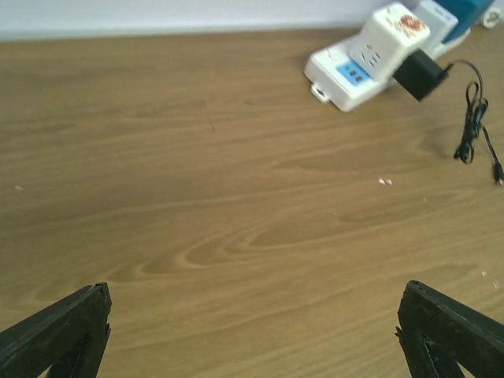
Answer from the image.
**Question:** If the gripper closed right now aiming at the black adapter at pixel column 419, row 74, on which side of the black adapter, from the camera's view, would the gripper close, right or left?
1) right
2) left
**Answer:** 2

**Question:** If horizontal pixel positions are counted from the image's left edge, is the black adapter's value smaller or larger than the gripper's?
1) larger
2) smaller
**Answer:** 1

